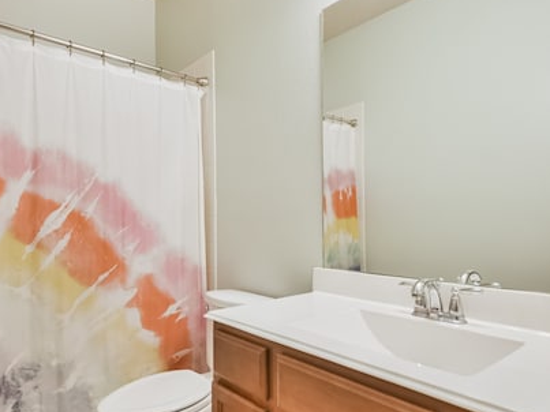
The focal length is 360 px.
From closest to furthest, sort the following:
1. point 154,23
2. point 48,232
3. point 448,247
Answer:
point 448,247, point 48,232, point 154,23

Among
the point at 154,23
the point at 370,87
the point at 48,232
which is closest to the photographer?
the point at 370,87

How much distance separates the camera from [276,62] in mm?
1654

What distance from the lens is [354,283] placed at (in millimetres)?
1305

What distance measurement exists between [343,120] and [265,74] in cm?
52

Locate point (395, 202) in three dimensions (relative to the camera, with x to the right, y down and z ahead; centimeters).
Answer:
(41, -1, 126)

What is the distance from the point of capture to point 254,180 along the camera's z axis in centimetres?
176

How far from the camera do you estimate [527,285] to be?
3.15 ft

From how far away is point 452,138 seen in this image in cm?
114

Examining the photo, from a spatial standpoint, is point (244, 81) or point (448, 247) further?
point (244, 81)

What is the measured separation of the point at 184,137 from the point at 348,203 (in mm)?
1090

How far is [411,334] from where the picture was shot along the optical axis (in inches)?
40.2

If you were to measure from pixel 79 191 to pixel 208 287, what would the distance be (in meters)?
0.85

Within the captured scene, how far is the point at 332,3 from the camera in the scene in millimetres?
1425

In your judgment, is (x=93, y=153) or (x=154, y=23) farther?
(x=154, y=23)

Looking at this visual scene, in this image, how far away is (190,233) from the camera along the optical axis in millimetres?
2016

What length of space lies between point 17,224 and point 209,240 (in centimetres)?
93

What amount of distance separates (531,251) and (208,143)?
5.25 ft

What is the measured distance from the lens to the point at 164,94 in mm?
1977

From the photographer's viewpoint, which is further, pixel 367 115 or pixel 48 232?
pixel 48 232

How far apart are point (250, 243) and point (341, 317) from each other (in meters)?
0.75

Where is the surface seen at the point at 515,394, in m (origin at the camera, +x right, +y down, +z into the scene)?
(0.39, 0.31, 0.58)

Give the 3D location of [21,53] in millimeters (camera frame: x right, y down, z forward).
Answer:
(-1120, -666, 1593)
